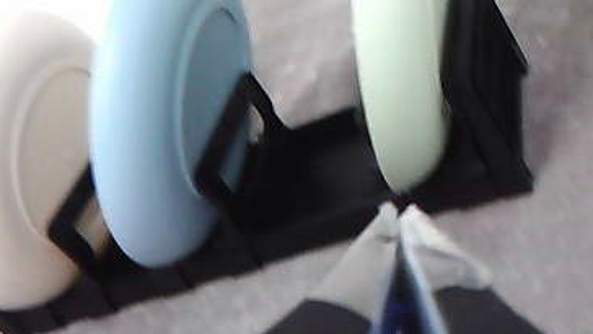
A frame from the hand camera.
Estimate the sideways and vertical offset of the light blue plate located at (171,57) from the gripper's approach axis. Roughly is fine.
Left 5 inches / down 2 inches.
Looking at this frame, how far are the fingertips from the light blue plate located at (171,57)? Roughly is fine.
Roughly 11 inches.
